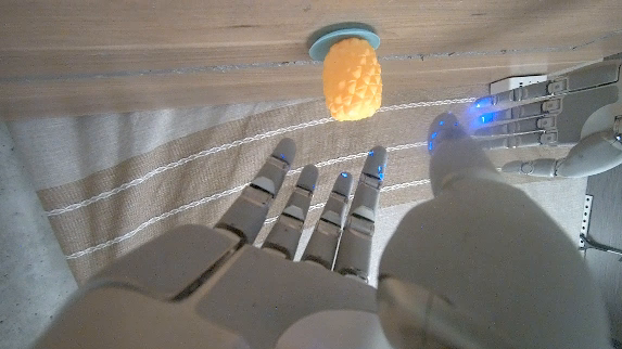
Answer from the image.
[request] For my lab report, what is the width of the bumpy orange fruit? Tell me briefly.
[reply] I'd put it at 74 millimeters.
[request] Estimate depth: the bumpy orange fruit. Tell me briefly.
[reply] Close to 307 millimeters.
